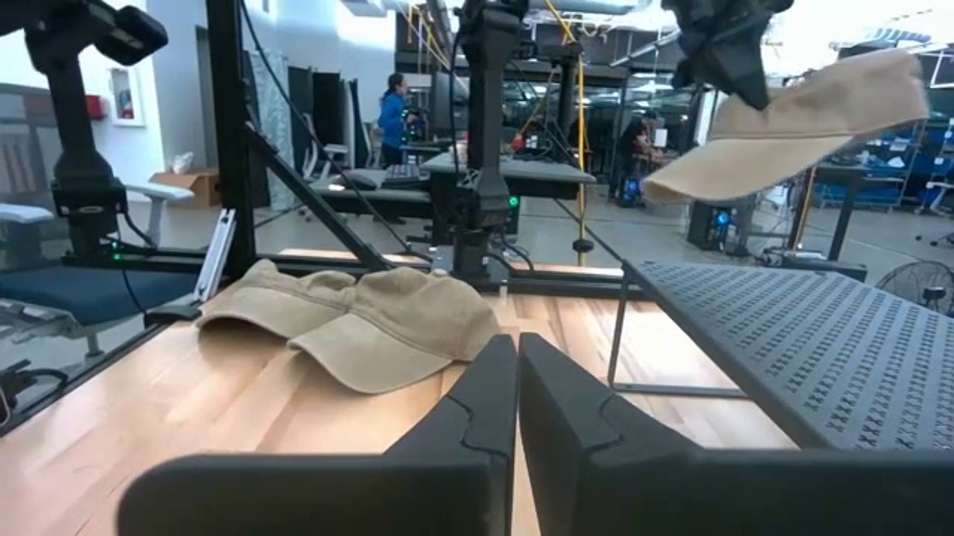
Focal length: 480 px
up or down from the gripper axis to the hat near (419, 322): down
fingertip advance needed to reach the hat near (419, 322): 15.3 inches
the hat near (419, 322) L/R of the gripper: left
